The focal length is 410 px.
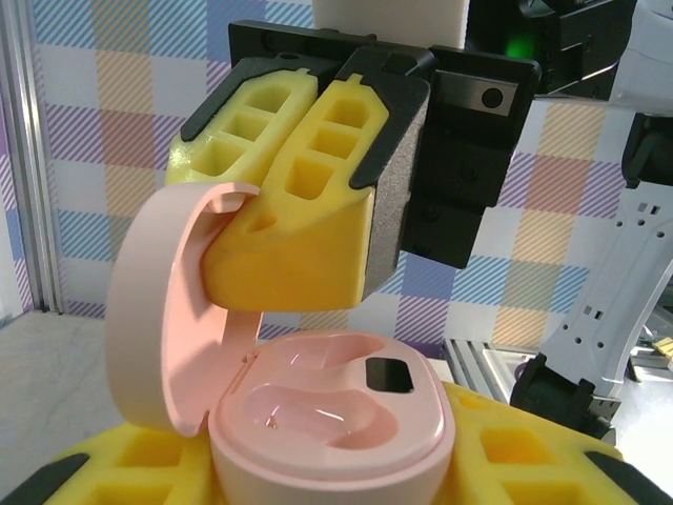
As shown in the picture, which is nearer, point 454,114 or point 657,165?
point 454,114

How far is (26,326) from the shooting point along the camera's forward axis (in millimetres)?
653

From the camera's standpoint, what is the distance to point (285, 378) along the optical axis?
2.89 inches

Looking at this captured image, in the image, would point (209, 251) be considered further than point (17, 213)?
No

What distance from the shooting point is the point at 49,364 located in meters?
0.570

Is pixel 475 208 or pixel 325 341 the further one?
pixel 475 208

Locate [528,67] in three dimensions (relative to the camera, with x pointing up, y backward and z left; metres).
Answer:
(0.052, -0.115, -0.056)

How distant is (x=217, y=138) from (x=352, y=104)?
3.4 centimetres

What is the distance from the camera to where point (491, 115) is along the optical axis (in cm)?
12.3

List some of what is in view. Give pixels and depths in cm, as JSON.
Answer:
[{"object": "open pink charging case", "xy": [327, 422], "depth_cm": 6.6}]

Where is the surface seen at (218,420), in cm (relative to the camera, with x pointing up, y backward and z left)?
(-2.5, -6.3, 1.7)

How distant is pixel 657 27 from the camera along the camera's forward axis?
0.790 ft

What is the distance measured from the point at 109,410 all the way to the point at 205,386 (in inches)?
20.39

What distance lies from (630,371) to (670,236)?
469mm

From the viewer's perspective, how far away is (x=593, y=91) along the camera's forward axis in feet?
0.709

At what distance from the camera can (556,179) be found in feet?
2.164

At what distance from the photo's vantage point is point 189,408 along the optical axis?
0.063m

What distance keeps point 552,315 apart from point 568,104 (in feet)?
1.162
